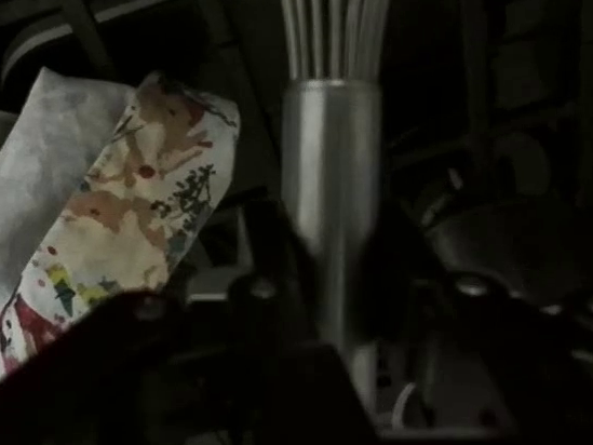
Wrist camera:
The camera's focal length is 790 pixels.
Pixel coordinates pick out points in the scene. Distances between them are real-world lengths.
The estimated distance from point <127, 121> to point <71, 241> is 2.1 in.
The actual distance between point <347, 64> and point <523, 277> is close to 10.3 in.
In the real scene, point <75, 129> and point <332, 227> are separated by 7.2 in, point to point.
